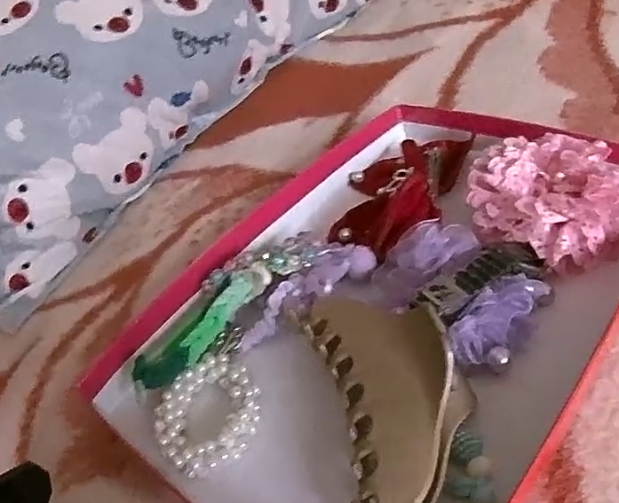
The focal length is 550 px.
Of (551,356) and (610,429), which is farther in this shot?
(551,356)

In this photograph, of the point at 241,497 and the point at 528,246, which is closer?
the point at 241,497

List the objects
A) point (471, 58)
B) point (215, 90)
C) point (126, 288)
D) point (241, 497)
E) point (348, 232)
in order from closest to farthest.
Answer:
1. point (241, 497)
2. point (348, 232)
3. point (126, 288)
4. point (471, 58)
5. point (215, 90)

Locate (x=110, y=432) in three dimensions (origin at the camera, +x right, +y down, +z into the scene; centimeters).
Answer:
(-10.4, 8.5, 25.4)

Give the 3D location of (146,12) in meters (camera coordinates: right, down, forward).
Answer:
(-0.149, -0.211, 0.433)

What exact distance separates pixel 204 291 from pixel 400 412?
158 millimetres

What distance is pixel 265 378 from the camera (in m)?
0.257

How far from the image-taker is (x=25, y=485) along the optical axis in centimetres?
15.2

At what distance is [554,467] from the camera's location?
0.589ft

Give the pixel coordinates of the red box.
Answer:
(562, 414)

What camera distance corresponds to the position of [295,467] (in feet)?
0.699

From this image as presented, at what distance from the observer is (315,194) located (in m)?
0.360

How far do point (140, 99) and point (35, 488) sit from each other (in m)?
0.349

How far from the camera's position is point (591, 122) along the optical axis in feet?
1.125

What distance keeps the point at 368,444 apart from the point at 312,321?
75 mm

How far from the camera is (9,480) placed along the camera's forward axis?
0.480ft

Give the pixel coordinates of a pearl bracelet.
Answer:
(207, 423)

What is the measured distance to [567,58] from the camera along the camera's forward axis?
0.398 metres

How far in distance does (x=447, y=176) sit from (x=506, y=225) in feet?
0.241
